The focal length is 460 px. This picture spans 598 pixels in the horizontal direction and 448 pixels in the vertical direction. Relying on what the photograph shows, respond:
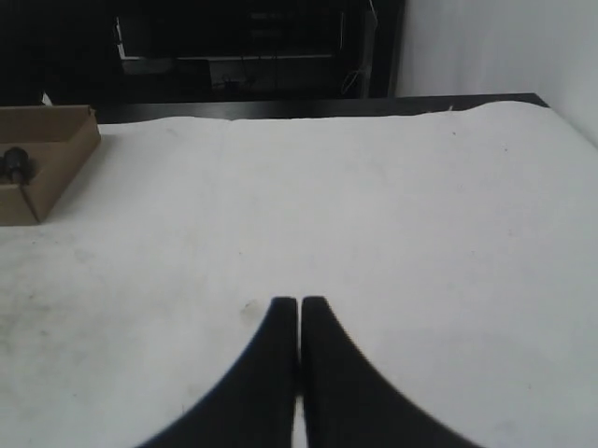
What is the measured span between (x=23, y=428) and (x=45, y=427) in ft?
0.037

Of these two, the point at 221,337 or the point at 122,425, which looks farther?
the point at 221,337

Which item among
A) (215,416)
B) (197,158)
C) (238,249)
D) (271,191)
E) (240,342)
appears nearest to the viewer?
(215,416)

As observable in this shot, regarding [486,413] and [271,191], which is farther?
[271,191]

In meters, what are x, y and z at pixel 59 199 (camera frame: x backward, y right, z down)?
(-0.409, -0.214, -0.003)

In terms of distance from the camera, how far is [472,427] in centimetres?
24.0

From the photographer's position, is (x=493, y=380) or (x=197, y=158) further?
(x=197, y=158)

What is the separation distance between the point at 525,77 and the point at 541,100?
50 mm

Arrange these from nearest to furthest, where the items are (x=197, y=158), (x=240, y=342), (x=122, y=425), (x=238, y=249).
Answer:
1. (x=122, y=425)
2. (x=240, y=342)
3. (x=238, y=249)
4. (x=197, y=158)

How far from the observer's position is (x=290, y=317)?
4.00 inches

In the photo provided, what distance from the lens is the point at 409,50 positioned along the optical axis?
1.141 m

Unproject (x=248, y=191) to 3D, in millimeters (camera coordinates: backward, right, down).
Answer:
(-413, -47, -10)

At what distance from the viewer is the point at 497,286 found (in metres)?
0.319

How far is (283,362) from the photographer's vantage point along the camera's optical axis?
0.275 feet

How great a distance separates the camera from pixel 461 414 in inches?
9.68

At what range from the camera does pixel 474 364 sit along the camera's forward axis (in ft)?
0.886

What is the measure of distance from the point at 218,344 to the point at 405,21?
1093mm

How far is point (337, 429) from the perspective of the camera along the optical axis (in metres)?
0.063

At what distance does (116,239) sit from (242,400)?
322mm

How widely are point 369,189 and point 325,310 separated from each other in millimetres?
313

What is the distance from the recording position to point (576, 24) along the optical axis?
48.7 centimetres

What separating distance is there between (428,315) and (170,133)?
0.336m

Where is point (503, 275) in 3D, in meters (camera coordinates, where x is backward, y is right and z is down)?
(-0.327, 0.145, 0.052)
